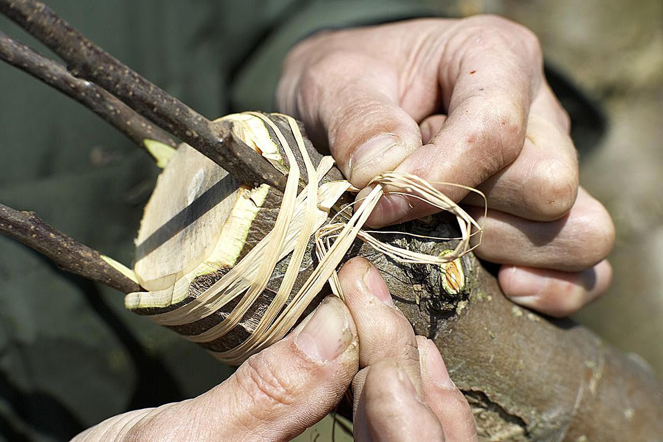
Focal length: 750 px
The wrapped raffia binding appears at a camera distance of 278 mm.
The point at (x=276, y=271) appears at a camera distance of 285 mm.
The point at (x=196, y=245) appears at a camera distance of 291 mm.
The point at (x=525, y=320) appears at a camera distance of 350 mm.
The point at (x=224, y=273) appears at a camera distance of 281 mm.
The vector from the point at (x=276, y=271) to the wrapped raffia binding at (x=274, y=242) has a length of 14 mm.
